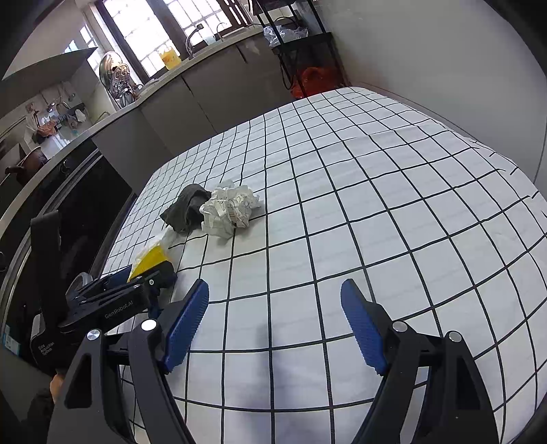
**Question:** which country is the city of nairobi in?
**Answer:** nairobi is in kenya.

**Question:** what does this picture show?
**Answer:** it shows a white surface with a dark grid in a kitchen-like room, with a couple of crumpled items on it and black and blue gripper parts in front.

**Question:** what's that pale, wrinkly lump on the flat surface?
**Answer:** it looks like a crumpled piece of paper or thin cloth.

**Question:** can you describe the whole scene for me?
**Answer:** a big white surface with dark grid lines fills most of the view, with a crumpled pale item and a crumpled dark one lying on it. black gripper parts with blue tips reach in from the bottom, and another black gripper on the left is by something yellow and white. behind it there are grey cabinets, a counter with kitchen things and some bright windows.

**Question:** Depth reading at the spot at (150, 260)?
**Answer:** 0.192 metres

